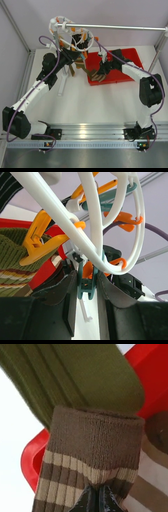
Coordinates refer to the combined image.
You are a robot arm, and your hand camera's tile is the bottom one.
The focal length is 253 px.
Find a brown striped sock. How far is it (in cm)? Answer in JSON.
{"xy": [92, 445], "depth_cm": 13.8}
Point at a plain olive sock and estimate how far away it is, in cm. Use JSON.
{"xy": [52, 357], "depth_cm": 14.8}
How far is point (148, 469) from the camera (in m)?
0.235
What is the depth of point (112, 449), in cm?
13.8
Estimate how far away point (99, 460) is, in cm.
13.7
